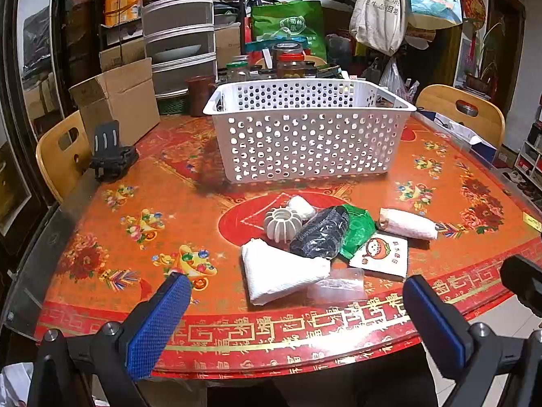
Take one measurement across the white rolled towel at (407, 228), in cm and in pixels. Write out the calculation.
Physical size ≈ 3.0 cm
Opposite edges: (405, 237), (411, 212)
Apparent size = √((411 - 405)² + (237 - 212)²) = 26 px
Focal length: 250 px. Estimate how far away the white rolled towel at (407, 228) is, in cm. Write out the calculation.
Depth = focal length × physical size / apparent size = 250 × 3.0 / 26 = 28.8 cm
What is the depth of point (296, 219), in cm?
27.3
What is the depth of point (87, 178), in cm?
40.1
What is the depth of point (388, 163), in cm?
38.2
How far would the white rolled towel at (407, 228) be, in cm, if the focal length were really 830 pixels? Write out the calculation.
Depth = focal length × physical size / apparent size = 830 × 3.0 / 26 = 95.8 cm
